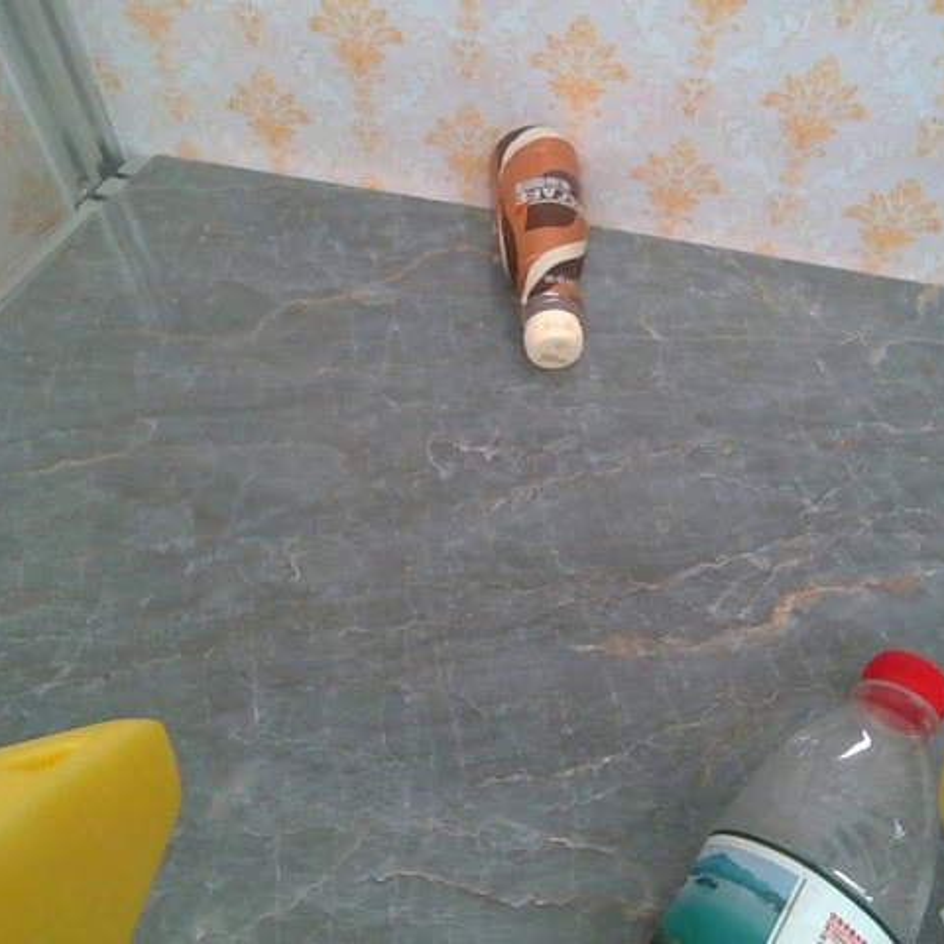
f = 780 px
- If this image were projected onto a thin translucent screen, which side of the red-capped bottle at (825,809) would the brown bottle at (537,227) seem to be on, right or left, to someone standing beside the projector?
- Left
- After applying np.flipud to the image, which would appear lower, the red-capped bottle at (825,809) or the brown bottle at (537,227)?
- The brown bottle
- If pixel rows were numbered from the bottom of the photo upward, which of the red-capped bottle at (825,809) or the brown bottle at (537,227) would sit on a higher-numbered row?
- The brown bottle
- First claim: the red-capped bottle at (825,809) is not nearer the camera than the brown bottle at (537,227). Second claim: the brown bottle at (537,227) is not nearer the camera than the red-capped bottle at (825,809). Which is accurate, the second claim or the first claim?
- The second claim
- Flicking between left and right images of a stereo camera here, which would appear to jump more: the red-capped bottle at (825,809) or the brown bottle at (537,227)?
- The red-capped bottle
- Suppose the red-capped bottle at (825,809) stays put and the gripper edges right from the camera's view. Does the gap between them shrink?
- Yes
